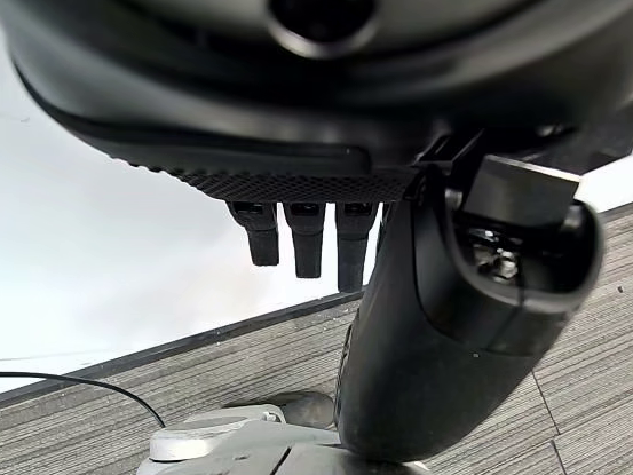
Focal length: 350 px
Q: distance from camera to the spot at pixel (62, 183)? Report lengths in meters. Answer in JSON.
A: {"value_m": 0.249}
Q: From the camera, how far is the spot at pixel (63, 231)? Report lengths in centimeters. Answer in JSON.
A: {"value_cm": 28.1}
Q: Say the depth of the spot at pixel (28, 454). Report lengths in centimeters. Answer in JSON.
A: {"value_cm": 51.2}
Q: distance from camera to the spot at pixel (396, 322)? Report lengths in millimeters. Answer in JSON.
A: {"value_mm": 60}
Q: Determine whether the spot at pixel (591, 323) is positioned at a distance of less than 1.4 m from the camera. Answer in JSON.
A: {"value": true}
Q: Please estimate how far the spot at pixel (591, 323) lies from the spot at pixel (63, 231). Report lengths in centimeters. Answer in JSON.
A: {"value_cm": 79.6}
